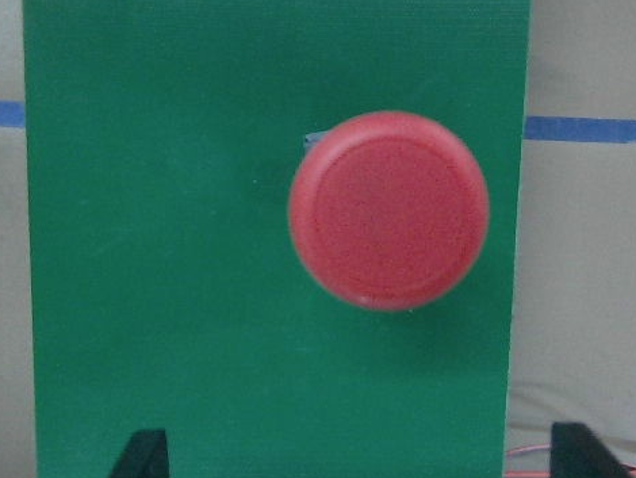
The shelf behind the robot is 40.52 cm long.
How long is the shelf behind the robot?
The shelf behind the robot is 40.52 cm long.
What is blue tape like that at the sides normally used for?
Masking or marking surfaces
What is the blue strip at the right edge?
It looks like a piece of blue tape.
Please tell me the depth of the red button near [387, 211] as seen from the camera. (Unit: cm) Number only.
15.0
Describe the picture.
A round red object sits on a green rectangular surface, with blue strips on the pale background at either side and dark gripper tips at the bottom corners.
